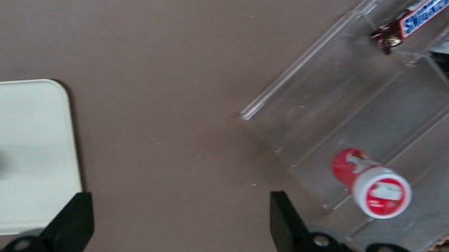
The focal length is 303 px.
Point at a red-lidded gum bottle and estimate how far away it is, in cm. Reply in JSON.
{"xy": [370, 186], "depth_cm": 32.3}
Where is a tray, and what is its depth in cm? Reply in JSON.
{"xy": [26, 129], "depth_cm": 49.5}
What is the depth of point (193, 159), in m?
0.502
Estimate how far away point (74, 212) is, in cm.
11.8
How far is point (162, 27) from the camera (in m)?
0.465
